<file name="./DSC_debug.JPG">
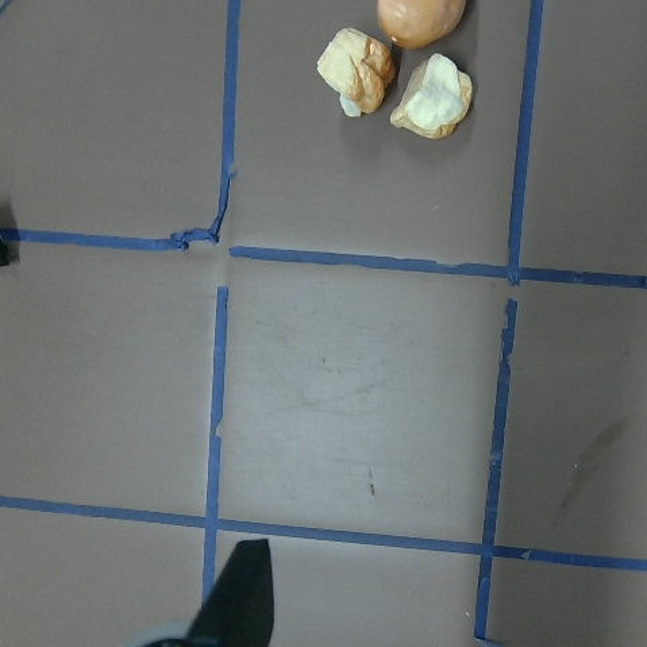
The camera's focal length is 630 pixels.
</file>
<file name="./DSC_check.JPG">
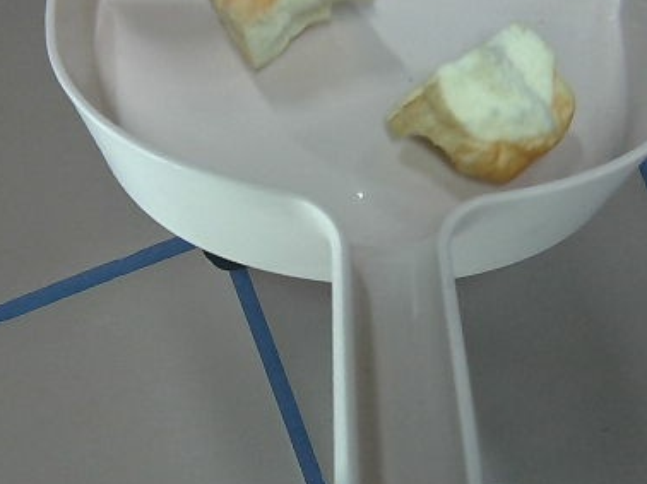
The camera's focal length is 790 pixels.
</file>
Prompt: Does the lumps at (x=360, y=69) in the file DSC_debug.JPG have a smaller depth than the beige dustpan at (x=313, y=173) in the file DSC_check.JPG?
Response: No.

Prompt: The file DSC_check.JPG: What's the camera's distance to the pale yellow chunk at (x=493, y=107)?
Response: 0.258 meters.

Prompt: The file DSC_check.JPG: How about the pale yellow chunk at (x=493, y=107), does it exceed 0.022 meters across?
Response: Yes.

